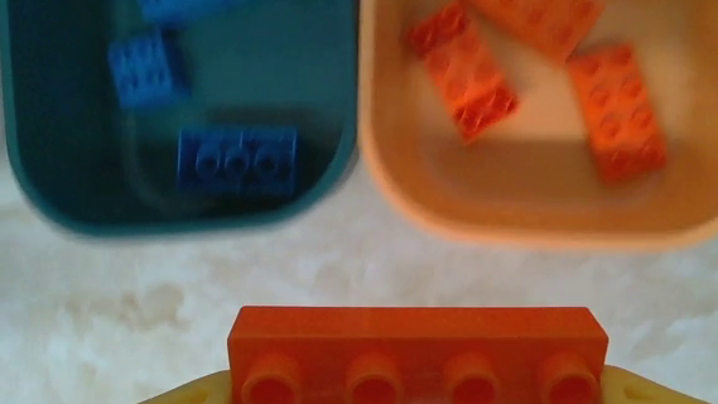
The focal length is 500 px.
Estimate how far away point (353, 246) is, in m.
0.271
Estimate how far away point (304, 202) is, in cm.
20.6
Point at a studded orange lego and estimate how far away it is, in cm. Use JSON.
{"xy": [371, 397], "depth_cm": 8.1}
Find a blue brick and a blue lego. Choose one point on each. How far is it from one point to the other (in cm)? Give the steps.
Blue brick: at (242, 162), depth: about 25.8 cm
Blue lego: at (144, 62), depth: about 26.7 cm
Gap in the image plane: about 7.9 cm
Depth gap = 26.7 - 25.8 = 0.9 cm
Total distance = sqrt(gap in the image plane^2 + depth gap^2) = sqrt(7.9^2 + 0.9^2) = 8.0 cm
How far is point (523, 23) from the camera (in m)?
0.239
